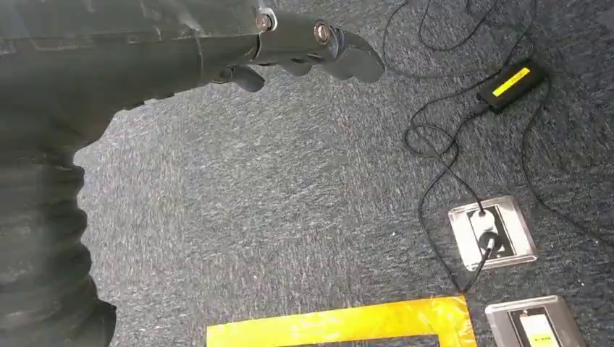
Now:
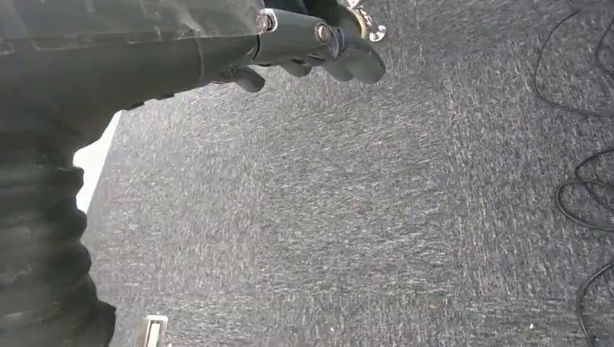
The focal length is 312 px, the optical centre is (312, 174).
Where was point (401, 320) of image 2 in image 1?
[307, 254]
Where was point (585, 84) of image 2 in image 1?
[416, 56]
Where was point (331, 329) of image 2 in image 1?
[254, 277]
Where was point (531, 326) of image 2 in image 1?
[393, 233]
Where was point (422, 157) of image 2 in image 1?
[313, 124]
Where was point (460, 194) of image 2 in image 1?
[342, 148]
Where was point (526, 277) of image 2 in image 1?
[388, 200]
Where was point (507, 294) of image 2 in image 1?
[378, 215]
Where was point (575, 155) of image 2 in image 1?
[413, 108]
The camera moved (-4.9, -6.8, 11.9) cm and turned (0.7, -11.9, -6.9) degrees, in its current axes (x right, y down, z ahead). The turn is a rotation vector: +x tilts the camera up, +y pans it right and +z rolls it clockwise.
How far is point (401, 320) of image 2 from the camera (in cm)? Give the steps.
Match in image 1: (307, 254)
Lens distortion: small
With the camera's turn undone = (307, 254) rotated by (-0.7, 11.9, 6.9) degrees = (362, 262)
Disparity in y = 262 - 320 = -58 px
Pixels from centre = 262 - 174 = 88 px
Depth = (focal length * move down - pixels from centre * move ahead) / disparity = (312 * (-6.8) - 88 * 11.9) / (-58) = (-2121.6 - 1047.2) / (-58) = -3168.8 / (-58) = 54.6 cm
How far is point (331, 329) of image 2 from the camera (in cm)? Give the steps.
Match in image 1: (254, 277)
Lens distortion: small
With the camera's turn undone = (254, 277) rotated by (-0.7, 11.9, 6.9) degrees = (307, 275)
Disparity in y = 275 - 329 = -54 px
Pixels from centre = 275 - 174 = 101 px
Depth = (focal length * move down - pixels from centre * move ahead) / disparity = (312 * (-6.8) - 101 * 11.9) / (-54) = (-2121.6 - 1201.9) / (-54) = -3323.5 / (-54) = 61.5 cm
